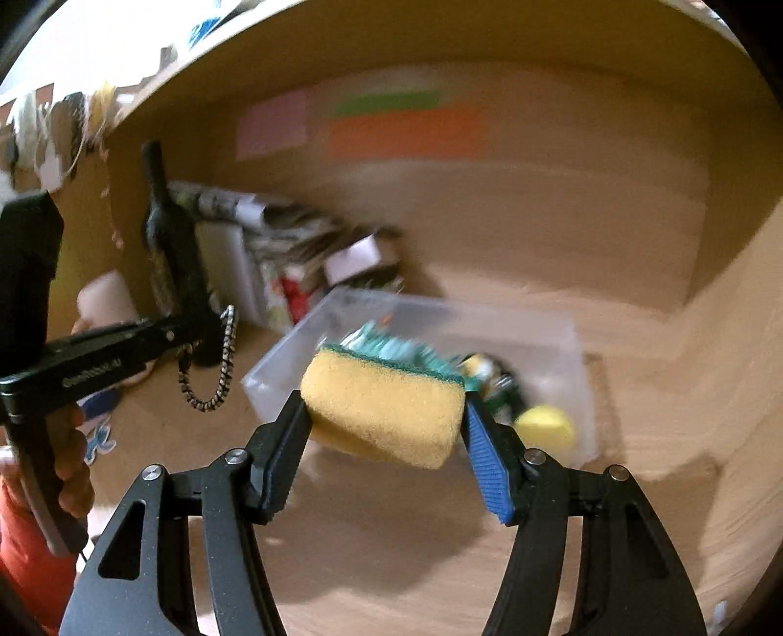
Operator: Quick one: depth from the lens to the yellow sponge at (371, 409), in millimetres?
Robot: ~103 millimetres
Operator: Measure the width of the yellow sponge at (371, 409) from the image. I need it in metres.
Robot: ~0.037 metres
